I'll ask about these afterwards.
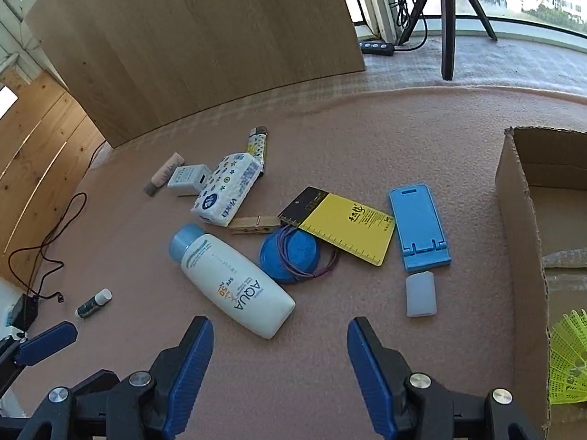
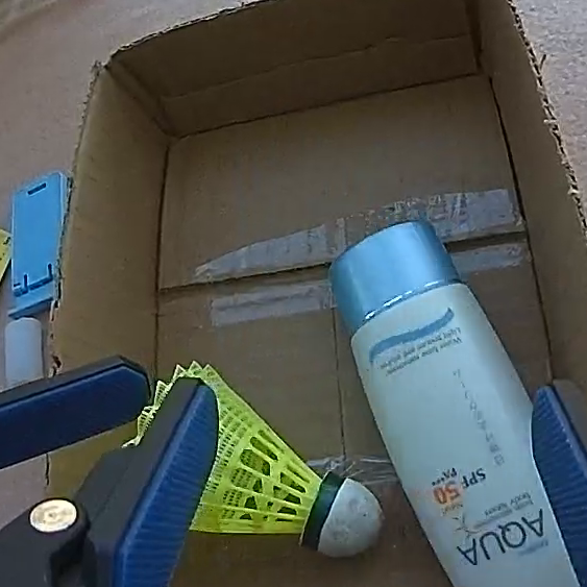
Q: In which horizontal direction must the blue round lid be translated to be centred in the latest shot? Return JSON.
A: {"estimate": "left"}
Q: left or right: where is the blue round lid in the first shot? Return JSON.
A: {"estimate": "left"}
